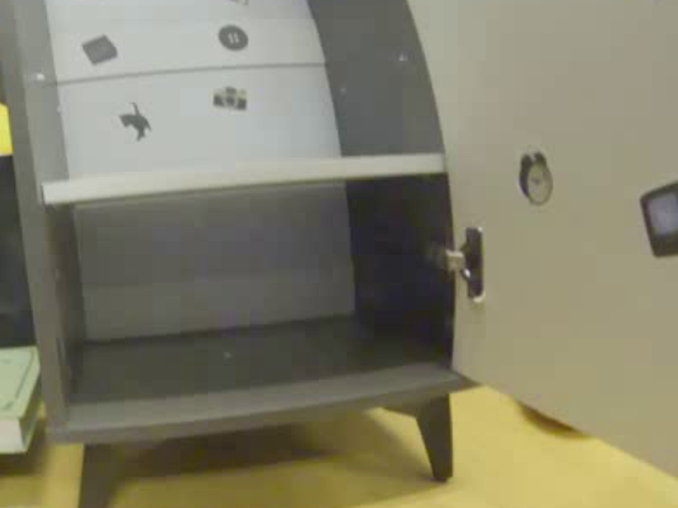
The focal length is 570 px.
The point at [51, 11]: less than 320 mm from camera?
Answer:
Nope
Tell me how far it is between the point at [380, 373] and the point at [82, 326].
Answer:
371 mm
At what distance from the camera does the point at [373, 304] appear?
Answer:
749 mm
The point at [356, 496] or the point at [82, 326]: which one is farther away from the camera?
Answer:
The point at [82, 326]
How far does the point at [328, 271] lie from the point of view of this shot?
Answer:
794 mm
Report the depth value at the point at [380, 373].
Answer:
531 mm
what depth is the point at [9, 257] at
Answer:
808 mm
